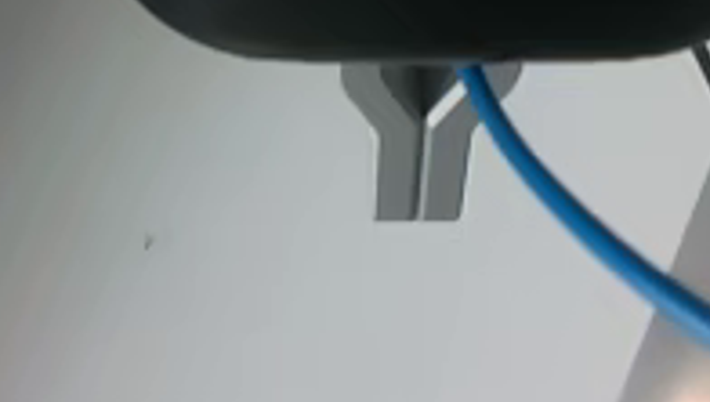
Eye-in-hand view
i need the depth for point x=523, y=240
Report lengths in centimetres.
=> 108.2
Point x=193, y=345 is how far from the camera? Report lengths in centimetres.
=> 124.0
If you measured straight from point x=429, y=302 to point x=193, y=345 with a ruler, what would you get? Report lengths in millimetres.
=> 295
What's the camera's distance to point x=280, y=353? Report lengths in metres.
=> 1.175
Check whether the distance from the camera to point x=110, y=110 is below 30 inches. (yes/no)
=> No.
